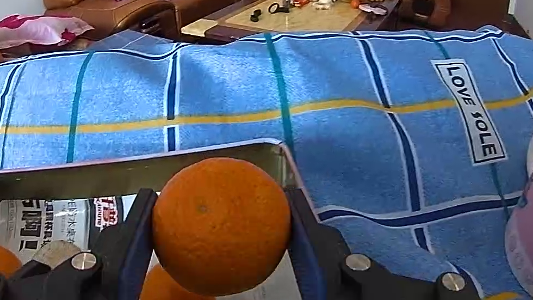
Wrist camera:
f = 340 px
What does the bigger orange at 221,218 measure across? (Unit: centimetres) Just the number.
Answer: 4.3
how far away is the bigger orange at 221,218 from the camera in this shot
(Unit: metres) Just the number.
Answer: 0.093
